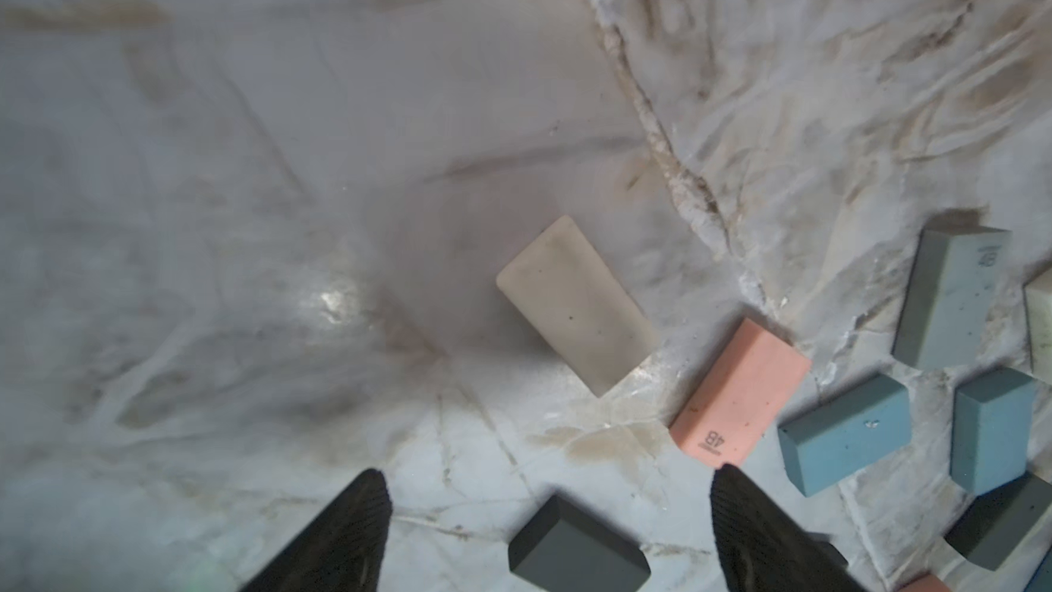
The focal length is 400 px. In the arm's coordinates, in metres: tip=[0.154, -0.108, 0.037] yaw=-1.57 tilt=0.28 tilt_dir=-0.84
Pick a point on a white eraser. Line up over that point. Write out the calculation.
White eraser: pixel (576, 306)
Going straight down, the gripper lands at: (530, 407)
Offset right in the picture ~ 0.012 m
Offset up in the picture ~ 0.034 m
Picture right, in the arm's axes = (cos(yaw), sin(yaw)) = (cos(-1.57), sin(-1.57)) = (0.001, -1.000)
Picture up, in the arm's axes = (-sin(yaw), cos(yaw)) = (1.000, 0.001)
Move = offset right * picture right + offset up * picture up = 0.012 * (0.001, -1.000) + 0.034 * (1.000, 0.001) = (0.034, -0.012) m
New position = tip + move = (0.154, -0.108) + (0.034, -0.012) = (0.188, -0.120) m
Length of the move = sqrt(0.034**2 + (-0.012)**2) = 0.036 m
Lined up before moving (within 0.02 m)? 0.036 >= 0.02, so no
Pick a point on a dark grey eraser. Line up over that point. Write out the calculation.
Dark grey eraser: pixel (576, 553)
Going straight down, the gripper lands at: (530, 407)
Offset right in the picture ~ 0.013 m
Offset up in the picture ~ -0.047 m
Picture right, in the arm's axes = (cos(yaw), sin(yaw)) = (cos(-1.57), sin(-1.57)) = (0.001, -1.000)
Picture up, in the arm's axes = (-sin(yaw), cos(yaw)) = (1.000, 0.001)
Move = offset right * picture right + offset up * picture up = 0.013 * (0.001, -1.000) + (-0.047) * (1.000, 0.001) = (-0.047, -0.013) m
New position = tip + move = (0.154, -0.108) + (-0.047, -0.013) = (0.107, -0.121) m
Length of the move = sqrt((-0.047)**2 + (-0.013)**2) = 0.049 m
Lined up before moving (within 0.02 m)? 0.049 >= 0.02, so no
